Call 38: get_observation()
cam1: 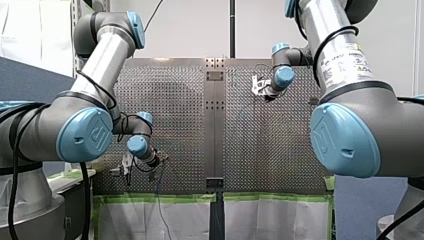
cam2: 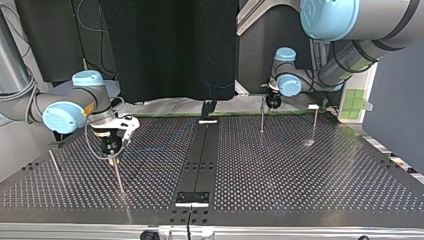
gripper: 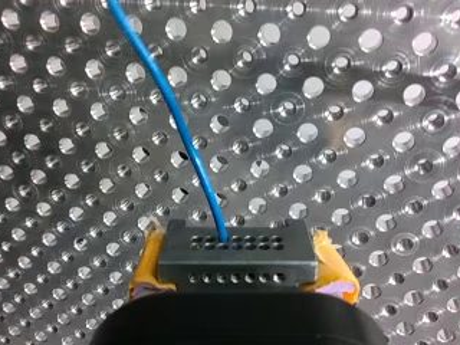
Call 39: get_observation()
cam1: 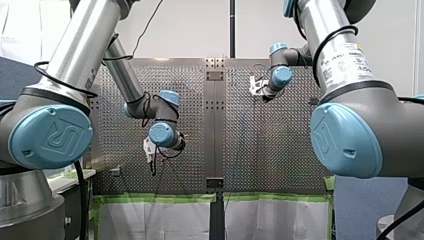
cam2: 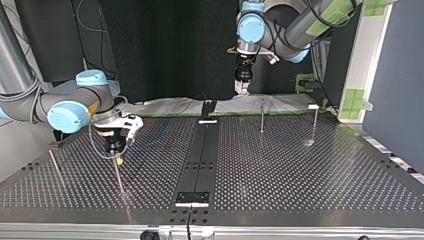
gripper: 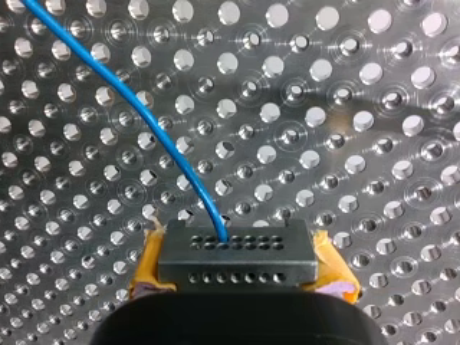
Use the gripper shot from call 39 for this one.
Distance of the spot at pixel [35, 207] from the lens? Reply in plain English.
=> Along the camera's viewing axis, the spot at pixel [35, 207] is 24.7cm out.
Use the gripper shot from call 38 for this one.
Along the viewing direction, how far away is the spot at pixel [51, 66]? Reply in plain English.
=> Measured from the camera, the spot at pixel [51, 66] is 20.8cm away.
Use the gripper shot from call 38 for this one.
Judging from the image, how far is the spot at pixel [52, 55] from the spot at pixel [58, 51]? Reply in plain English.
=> Straight-line distance, the spot at pixel [52, 55] to the spot at pixel [58, 51]: 0.4cm.
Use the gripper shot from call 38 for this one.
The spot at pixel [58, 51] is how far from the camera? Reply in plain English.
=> The distance from the camera to the spot at pixel [58, 51] is 20.3cm.
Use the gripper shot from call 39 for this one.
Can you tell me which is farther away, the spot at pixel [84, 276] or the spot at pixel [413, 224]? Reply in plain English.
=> Ranking the spot at pixel [84, 276] and the spot at pixel [413, 224] by depth, the farther comes out as the spot at pixel [84, 276].
